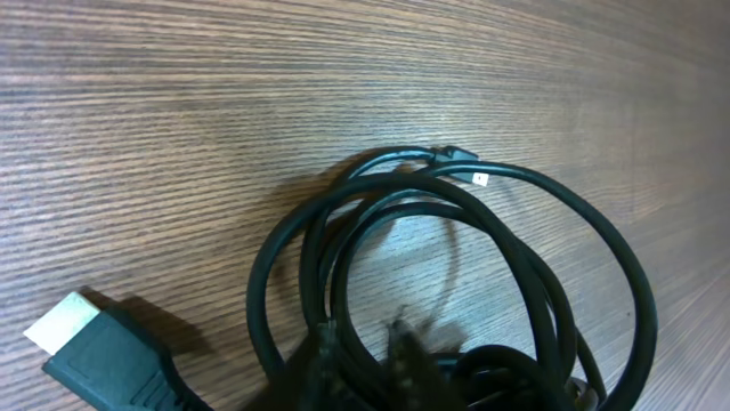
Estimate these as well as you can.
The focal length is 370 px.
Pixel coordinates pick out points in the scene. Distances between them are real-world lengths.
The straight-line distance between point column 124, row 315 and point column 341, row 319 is 6.3 cm.
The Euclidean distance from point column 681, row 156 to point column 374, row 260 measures 38.9 cm.
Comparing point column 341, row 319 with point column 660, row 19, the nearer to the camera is point column 341, row 319.
